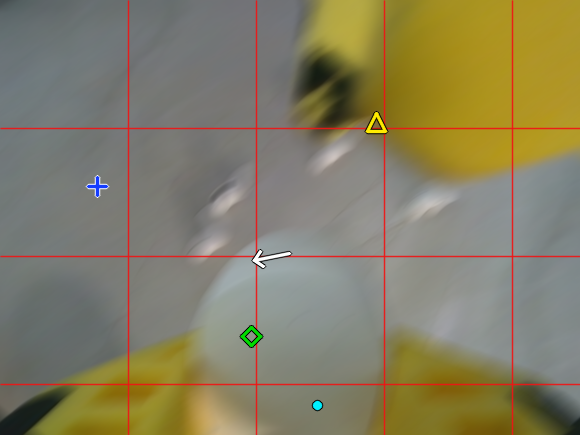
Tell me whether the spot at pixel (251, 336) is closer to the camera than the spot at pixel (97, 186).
Yes
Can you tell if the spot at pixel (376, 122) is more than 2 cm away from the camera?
Yes
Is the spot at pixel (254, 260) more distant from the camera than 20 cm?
No
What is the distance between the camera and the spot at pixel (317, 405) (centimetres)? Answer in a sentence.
The spot at pixel (317, 405) appears at a camera distance of 6.7 cm.
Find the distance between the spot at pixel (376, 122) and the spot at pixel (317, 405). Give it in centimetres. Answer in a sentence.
The estimated distance from the spot at pixel (317, 405) to the spot at pixel (376, 122) is 5.5 cm.
